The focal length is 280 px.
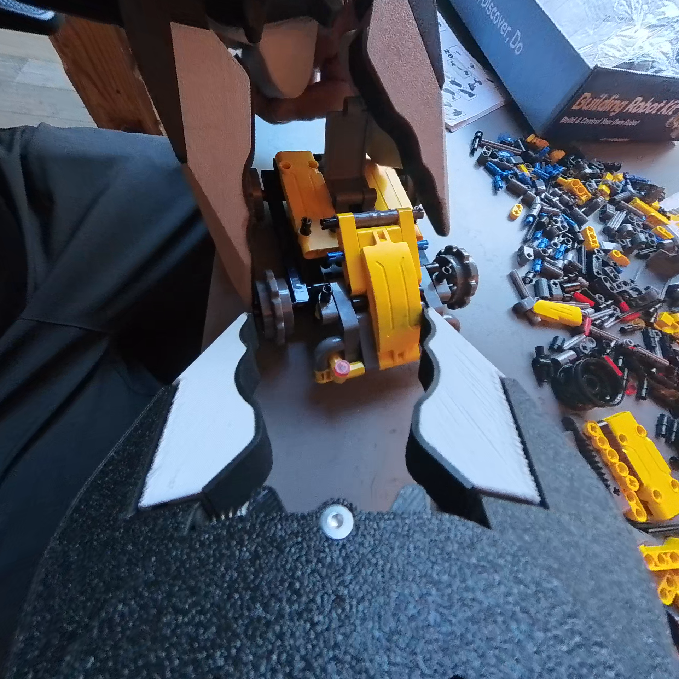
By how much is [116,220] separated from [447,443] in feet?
1.111

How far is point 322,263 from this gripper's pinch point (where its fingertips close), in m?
0.029

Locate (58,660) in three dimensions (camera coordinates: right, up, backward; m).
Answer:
(-0.039, -0.045, -0.040)

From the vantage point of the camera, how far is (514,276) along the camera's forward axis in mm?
213

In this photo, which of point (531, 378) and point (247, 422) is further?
point (531, 378)

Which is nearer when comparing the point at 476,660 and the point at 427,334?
the point at 476,660

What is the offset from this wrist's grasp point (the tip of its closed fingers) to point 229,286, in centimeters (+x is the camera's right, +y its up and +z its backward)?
(-6.7, 1.8, -2.2)

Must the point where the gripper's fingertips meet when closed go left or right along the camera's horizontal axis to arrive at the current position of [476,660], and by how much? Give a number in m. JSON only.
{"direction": "right", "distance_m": 0.019}

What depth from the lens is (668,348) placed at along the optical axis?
8.15 inches

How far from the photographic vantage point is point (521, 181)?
0.256m

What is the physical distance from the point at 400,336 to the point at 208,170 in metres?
0.108

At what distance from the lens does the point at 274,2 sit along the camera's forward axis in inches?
4.12

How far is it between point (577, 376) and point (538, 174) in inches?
7.80

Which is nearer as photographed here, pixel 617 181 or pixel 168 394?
pixel 168 394

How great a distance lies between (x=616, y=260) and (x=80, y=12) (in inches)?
18.04

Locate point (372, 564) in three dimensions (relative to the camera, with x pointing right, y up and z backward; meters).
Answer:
(0.005, -0.036, -0.046)

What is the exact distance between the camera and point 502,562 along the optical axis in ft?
0.153

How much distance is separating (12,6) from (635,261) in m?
0.602

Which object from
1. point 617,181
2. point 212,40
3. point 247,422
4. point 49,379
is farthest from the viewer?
point 617,181

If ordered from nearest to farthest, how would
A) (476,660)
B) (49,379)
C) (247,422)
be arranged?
(476,660), (247,422), (49,379)

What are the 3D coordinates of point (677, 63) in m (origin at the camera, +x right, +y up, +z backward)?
(0.324, 0.265, -0.273)

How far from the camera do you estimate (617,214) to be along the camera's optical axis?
0.861 ft

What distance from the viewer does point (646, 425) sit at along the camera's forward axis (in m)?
0.189

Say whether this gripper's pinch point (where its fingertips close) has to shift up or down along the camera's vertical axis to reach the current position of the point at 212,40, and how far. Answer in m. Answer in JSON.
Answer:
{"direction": "up", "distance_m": 0.089}

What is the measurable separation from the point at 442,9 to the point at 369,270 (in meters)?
0.459

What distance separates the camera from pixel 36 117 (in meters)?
1.032

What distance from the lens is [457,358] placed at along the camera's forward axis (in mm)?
100
